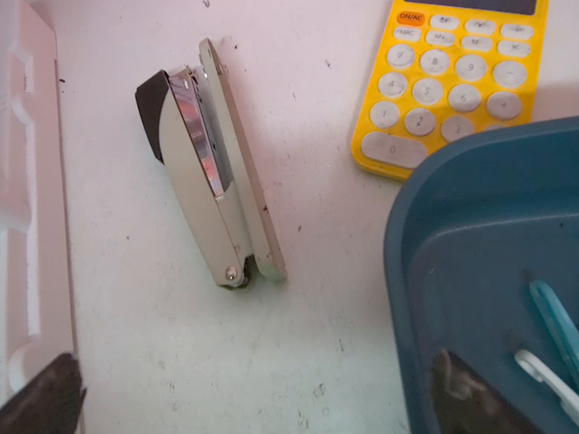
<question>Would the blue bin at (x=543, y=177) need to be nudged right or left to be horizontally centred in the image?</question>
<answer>left</answer>
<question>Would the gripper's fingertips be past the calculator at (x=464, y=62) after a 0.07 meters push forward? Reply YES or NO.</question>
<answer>NO</answer>
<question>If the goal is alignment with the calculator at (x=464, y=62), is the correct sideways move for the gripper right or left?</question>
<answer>right</answer>
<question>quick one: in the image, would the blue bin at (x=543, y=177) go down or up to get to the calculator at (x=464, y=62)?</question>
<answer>up</answer>
